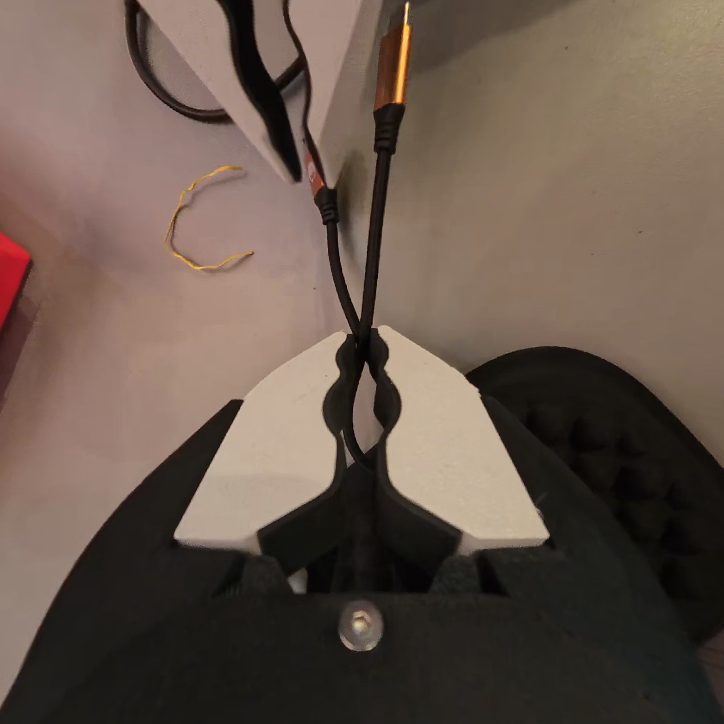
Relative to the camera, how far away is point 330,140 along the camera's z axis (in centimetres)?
11.3

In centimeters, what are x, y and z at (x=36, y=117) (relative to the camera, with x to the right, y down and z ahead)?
(-15.9, -12.0, 18.5)

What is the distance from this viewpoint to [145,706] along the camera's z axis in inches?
1.65

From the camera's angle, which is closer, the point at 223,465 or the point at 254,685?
the point at 254,685

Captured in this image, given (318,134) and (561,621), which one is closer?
(561,621)

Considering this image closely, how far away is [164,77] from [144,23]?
0.025 metres

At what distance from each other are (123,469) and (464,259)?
7.85 inches

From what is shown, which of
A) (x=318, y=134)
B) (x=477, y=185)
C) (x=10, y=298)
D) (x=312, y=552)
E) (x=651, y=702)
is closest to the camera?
(x=651, y=702)

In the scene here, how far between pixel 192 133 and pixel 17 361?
0.156 metres

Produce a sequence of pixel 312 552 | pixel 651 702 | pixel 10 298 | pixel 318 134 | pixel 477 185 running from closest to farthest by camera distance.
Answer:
pixel 651 702
pixel 312 552
pixel 318 134
pixel 477 185
pixel 10 298

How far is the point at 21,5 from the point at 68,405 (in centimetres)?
19.4

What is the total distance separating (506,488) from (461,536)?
0.047ft

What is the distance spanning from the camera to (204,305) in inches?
6.98

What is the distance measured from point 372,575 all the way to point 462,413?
0.101m

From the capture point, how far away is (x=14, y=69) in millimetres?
185

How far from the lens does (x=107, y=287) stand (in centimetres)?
18.8

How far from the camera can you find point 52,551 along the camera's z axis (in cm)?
21.4

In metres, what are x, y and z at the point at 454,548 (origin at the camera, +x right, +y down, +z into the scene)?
(0.016, 0.032, 0.063)

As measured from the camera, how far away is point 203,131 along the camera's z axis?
0.168 metres

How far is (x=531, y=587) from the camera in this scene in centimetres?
5.6

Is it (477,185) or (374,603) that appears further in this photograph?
(477,185)

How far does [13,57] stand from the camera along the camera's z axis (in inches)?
7.27

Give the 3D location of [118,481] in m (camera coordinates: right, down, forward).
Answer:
(-0.129, 0.064, 0.199)
